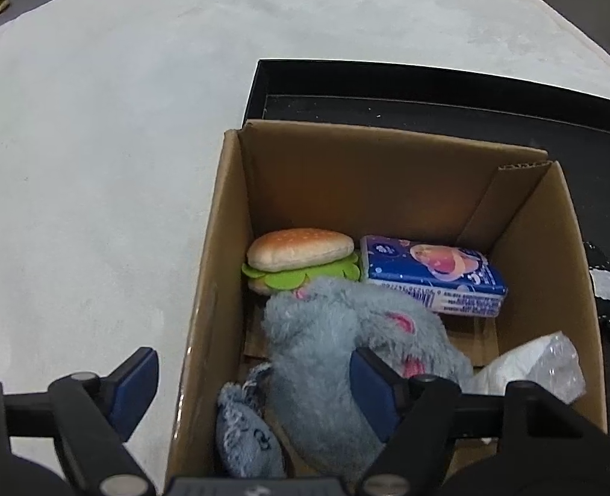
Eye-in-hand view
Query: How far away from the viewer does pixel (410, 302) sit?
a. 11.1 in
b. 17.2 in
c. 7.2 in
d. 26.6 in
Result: c.
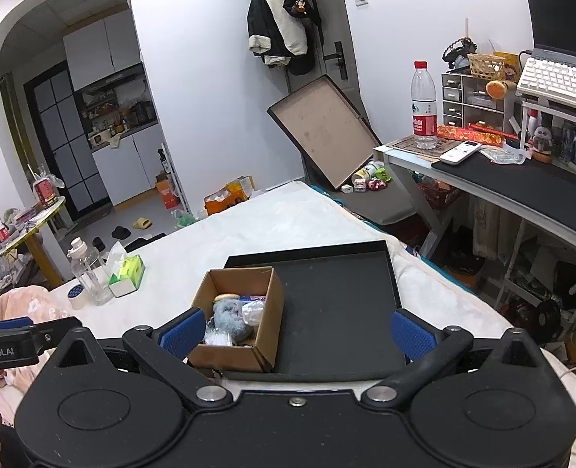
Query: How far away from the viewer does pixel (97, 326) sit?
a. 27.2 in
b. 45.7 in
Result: a.
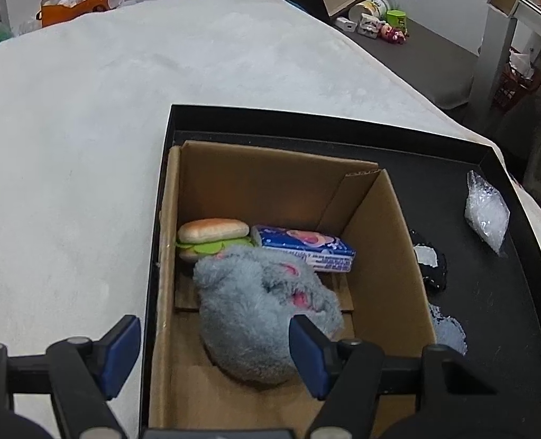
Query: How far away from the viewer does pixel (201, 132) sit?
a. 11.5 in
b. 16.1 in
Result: b.
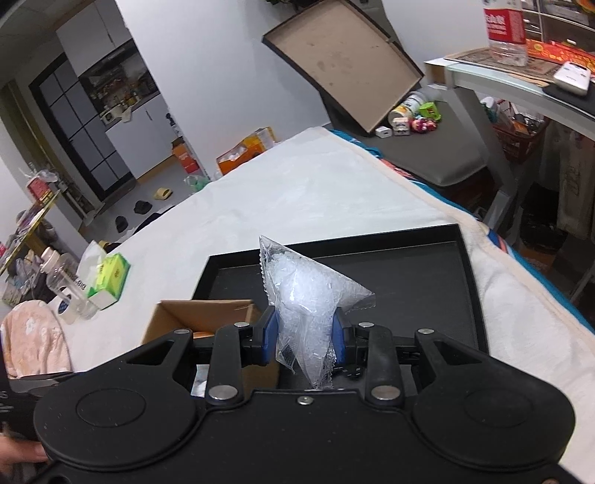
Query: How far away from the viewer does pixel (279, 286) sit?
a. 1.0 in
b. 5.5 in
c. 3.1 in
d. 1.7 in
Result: b.
